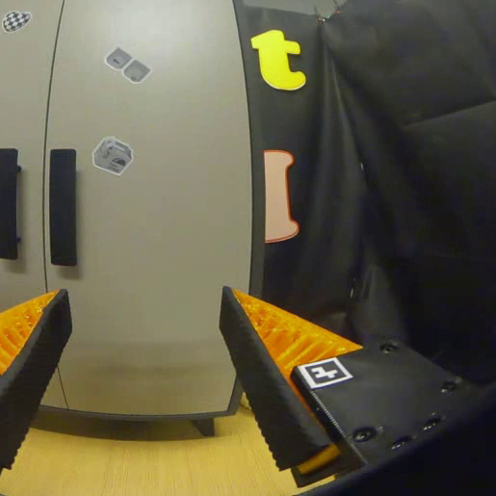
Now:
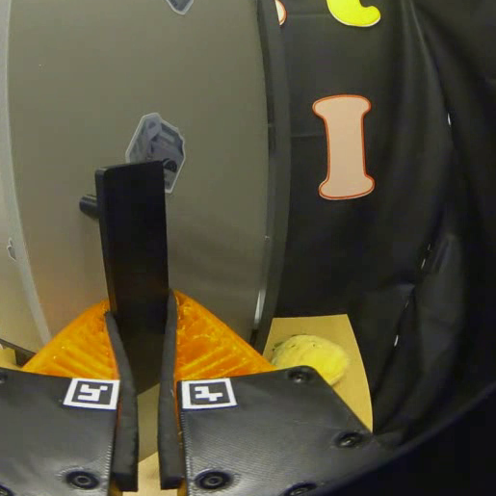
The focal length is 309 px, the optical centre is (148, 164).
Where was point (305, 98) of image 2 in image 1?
hidden
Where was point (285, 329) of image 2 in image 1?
hidden
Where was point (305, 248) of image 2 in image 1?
hidden
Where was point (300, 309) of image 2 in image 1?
hidden
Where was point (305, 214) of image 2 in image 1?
hidden
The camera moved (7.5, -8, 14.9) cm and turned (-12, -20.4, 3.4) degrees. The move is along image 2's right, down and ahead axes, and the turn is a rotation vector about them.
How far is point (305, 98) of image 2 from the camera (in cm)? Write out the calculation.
Match in image 1: hidden, so can't triangulate
Depth: about 70.0 cm
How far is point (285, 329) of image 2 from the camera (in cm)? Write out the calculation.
Match in image 1: hidden, so can't triangulate
Depth: about 64.4 cm
